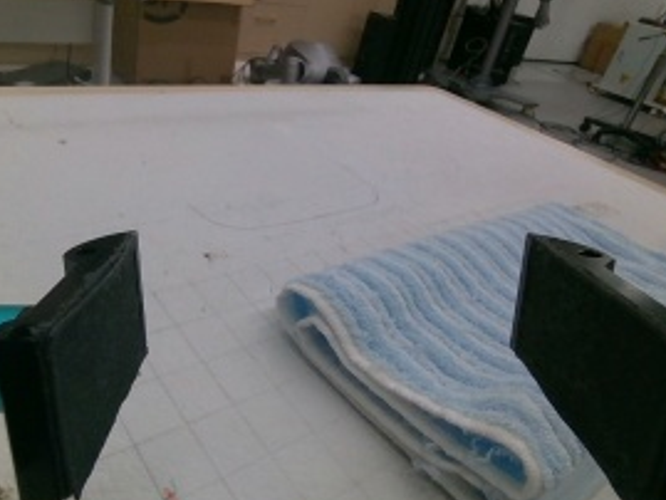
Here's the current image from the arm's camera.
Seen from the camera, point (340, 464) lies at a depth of 0.190m.
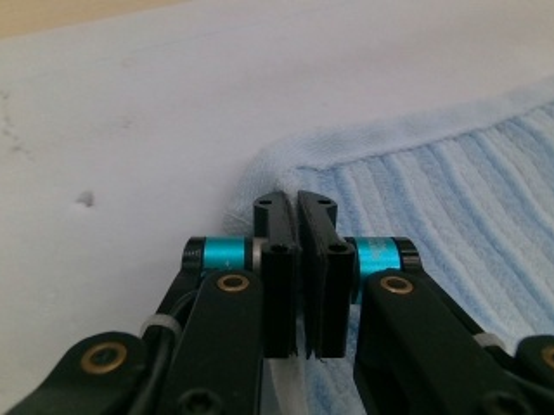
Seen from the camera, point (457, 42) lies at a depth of 0.170m.
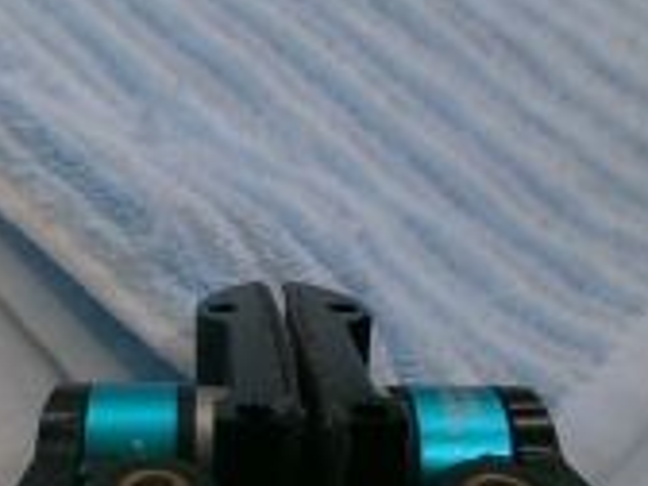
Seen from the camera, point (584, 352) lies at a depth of 0.167m.
